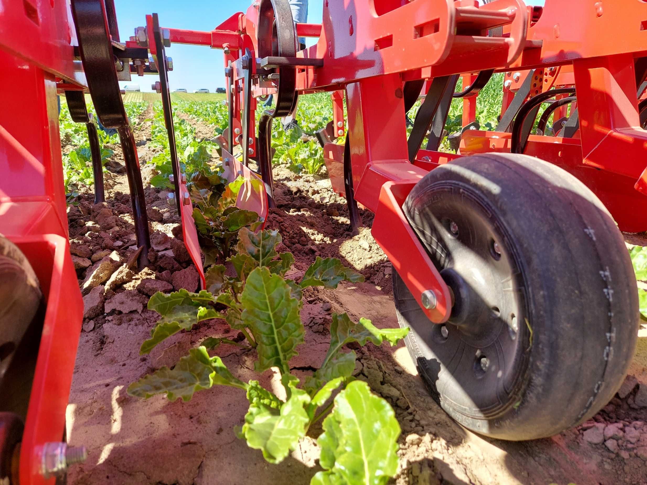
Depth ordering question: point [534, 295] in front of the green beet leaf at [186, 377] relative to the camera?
yes

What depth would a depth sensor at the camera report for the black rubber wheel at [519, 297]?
54.7 centimeters

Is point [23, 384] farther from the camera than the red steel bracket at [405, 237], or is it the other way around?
the red steel bracket at [405, 237]

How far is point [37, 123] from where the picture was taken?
63.9 centimeters

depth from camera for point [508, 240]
55.3 centimeters

